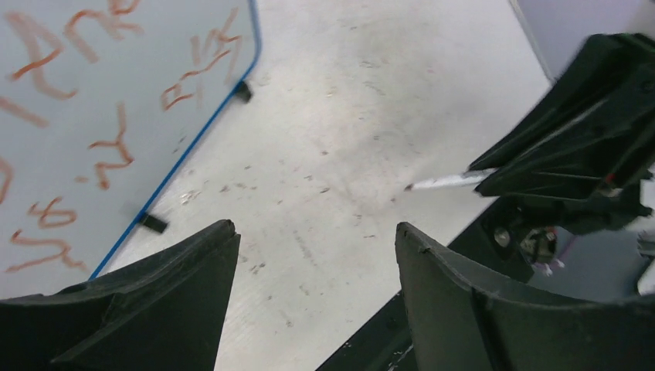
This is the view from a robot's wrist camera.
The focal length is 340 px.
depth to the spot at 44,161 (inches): 7.2
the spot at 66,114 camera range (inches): 7.1
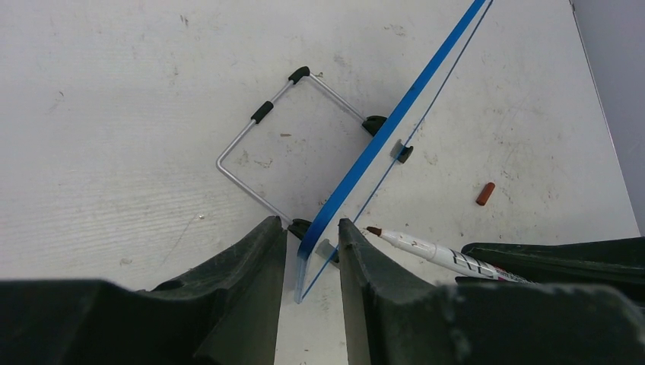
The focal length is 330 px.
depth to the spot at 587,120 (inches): 25.5
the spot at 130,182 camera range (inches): 11.4
